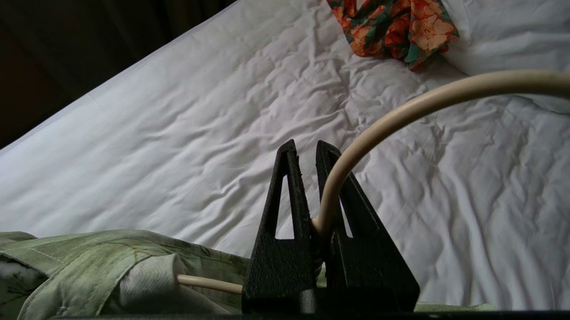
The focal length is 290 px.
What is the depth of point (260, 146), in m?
0.58
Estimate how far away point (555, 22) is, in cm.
56.8
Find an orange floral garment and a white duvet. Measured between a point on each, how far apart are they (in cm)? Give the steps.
Orange floral garment: pixel (404, 28), depth ≈ 67.0 cm
White duvet: pixel (149, 159), depth ≈ 55.1 cm
Gap across the image ≈ 62.3 cm
Depth gap = 67.0 - 55.1 = 11.9 cm
Distance = √(gap across the image² + depth gap²) = √(62.3² + 11.9²) = 63.4 cm
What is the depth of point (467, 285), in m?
0.46
